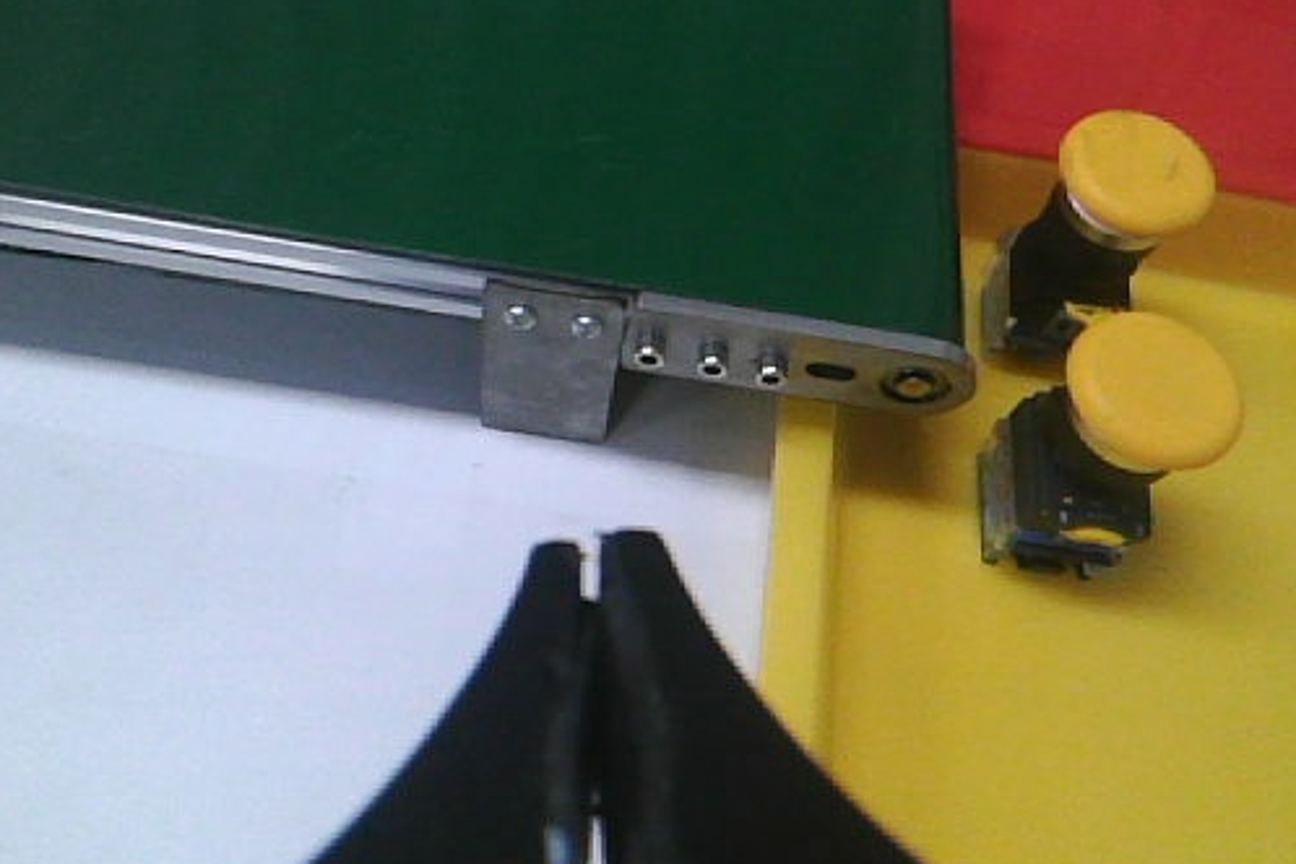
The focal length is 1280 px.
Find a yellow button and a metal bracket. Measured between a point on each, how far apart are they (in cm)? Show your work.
Yellow button: at (1135, 173), depth ≈ 31.3 cm
Metal bracket: at (553, 342), depth ≈ 30.1 cm
Difference across the image ≈ 14.7 cm
Depth difference = 31.3 - 30.1 = 1.2 cm
Distance = √(difference across the image² + depth difference²) = √(14.7² + 1.2²) = 14.7 cm
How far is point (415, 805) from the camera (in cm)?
7.3
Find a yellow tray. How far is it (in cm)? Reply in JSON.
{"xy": [1177, 745], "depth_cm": 31.2}
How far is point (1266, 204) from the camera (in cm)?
37.2
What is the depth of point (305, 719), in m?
0.300
